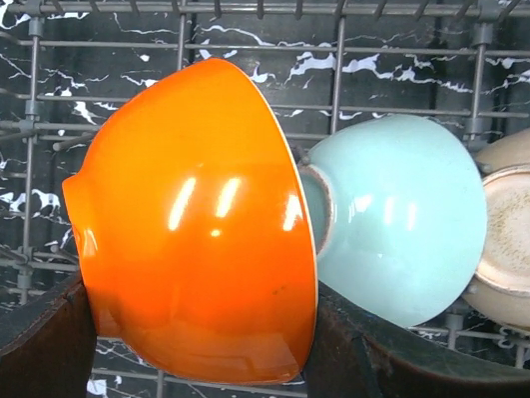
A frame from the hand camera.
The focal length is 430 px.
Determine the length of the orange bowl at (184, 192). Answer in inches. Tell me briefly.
3.5 inches.
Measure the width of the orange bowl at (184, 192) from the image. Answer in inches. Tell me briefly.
2.4 inches
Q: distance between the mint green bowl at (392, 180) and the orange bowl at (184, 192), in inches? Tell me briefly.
Just about 5.3 inches.
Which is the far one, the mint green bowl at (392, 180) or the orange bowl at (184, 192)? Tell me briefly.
the mint green bowl
